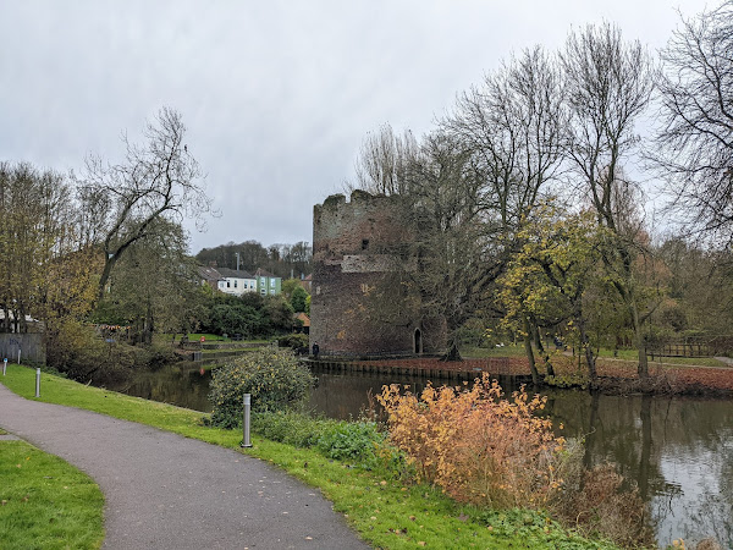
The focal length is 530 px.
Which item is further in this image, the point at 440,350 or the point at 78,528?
the point at 440,350

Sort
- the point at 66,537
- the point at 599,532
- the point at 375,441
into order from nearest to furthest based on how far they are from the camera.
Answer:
the point at 66,537 → the point at 599,532 → the point at 375,441

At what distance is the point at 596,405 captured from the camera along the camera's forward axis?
15984 millimetres

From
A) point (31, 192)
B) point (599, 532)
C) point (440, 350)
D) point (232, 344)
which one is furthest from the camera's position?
point (232, 344)

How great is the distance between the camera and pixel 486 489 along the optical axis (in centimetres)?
573

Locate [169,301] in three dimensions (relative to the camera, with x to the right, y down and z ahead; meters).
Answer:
(-11.74, 1.56, 31.70)

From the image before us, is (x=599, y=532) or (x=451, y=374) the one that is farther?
(x=451, y=374)

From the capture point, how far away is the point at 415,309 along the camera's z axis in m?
27.2

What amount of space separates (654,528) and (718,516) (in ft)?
3.87

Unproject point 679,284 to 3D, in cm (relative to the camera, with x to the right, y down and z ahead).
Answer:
(1505, 44, 2558)

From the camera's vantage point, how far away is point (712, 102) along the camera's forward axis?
10.5m

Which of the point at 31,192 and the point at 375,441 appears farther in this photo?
the point at 31,192

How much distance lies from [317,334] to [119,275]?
1214 cm

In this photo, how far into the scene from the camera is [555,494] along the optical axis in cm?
667

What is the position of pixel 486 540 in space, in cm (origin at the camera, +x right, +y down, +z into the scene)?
(109, 242, 484)

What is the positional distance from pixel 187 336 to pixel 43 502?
3710cm

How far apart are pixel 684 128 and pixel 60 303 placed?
2061 centimetres

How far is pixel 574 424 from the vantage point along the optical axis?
43.4 ft

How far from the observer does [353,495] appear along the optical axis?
582 cm

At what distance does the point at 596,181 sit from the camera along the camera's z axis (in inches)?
769

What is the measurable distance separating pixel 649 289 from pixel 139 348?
24.5 m

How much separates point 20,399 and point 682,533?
1312 cm

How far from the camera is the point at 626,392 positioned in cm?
1767
